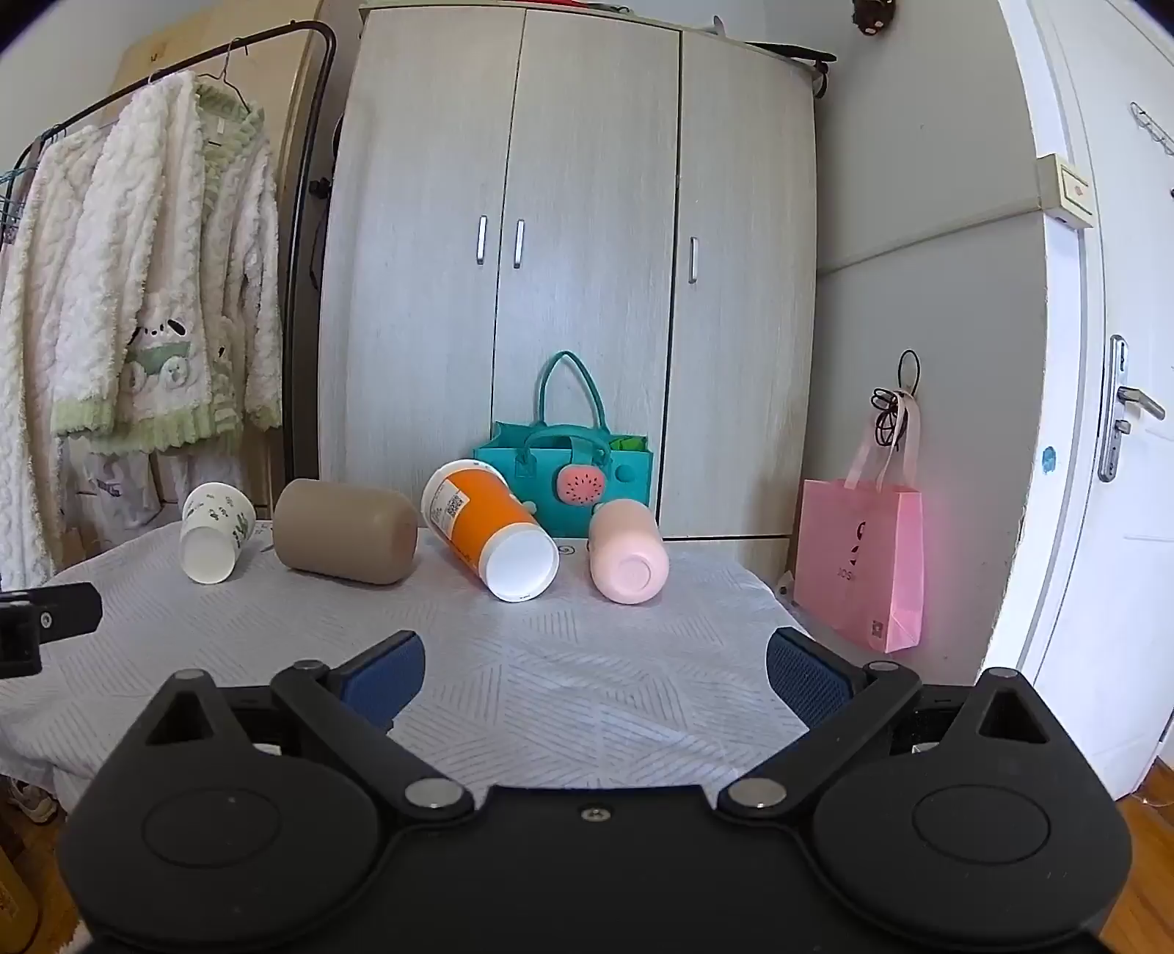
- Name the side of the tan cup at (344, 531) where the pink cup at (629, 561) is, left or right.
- right
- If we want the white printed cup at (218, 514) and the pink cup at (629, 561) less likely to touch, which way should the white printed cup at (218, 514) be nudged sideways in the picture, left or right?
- left
